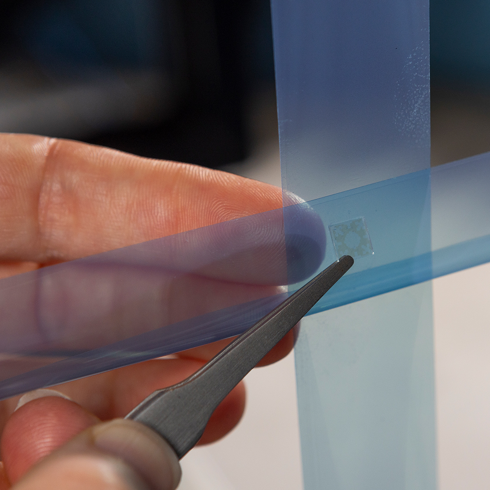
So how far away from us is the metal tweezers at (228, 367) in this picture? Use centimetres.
10.0 cm.
